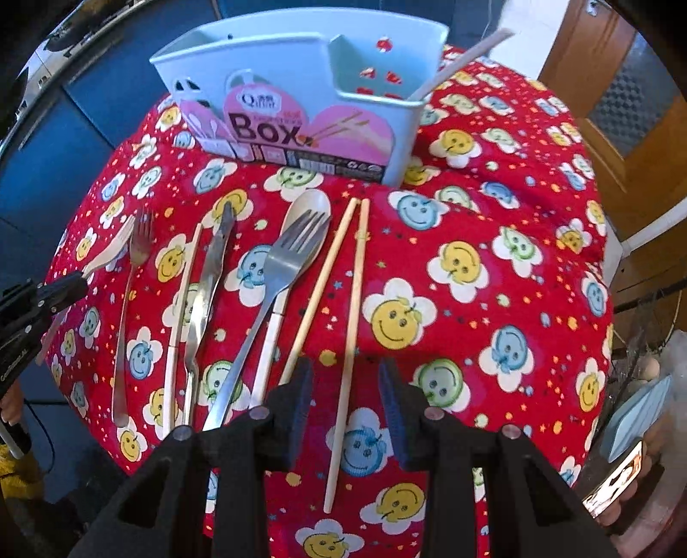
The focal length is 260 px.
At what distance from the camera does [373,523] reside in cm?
11.1

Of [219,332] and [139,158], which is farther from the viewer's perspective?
[139,158]

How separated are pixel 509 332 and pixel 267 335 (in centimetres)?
14.1

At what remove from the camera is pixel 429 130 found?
0.579 ft

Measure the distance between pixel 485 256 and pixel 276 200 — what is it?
14.2 cm

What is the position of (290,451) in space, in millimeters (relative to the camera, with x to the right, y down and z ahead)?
(-15, 43, 64)

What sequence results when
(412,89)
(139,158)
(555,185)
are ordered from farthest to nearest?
(139,158) → (555,185) → (412,89)

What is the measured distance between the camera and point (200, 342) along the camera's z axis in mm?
139

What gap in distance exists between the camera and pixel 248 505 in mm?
42

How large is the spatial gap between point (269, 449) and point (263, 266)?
105mm

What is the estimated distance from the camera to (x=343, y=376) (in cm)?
13.3

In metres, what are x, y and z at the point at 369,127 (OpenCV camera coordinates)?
(0.014, -0.095, 0.124)

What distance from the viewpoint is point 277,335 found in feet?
0.457

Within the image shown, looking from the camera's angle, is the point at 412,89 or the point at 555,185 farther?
the point at 555,185

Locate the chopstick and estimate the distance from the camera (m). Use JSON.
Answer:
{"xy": [350, 344], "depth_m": 0.138}

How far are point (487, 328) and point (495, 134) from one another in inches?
6.99

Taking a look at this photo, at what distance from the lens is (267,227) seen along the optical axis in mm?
162

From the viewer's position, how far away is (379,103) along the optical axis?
0.106m
